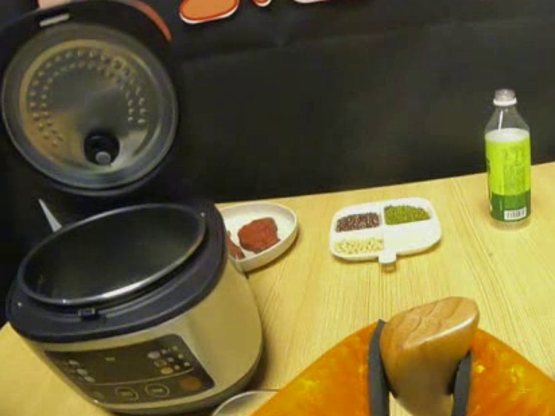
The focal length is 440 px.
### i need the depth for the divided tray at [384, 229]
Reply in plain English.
I'd say 599 millimeters.

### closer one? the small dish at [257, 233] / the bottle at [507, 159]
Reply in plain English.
the bottle

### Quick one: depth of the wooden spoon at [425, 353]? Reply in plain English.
Approximately 107 millimeters.

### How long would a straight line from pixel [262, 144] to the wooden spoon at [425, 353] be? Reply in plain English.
Just about 744 millimeters.

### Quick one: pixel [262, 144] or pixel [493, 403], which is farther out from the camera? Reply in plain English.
Pixel [262, 144] is farther.

